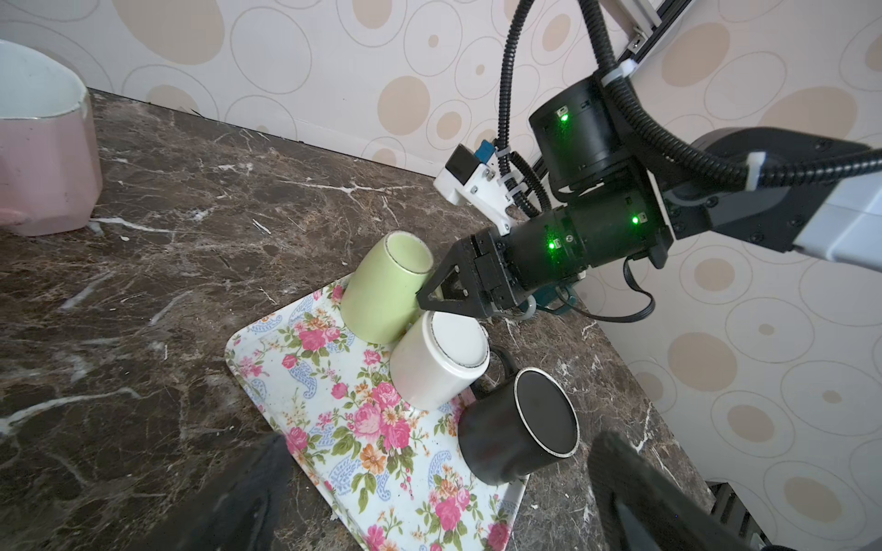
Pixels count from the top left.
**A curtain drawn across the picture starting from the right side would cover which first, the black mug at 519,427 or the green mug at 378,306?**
the black mug

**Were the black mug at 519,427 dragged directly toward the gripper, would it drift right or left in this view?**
left

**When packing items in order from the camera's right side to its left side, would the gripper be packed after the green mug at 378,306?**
no

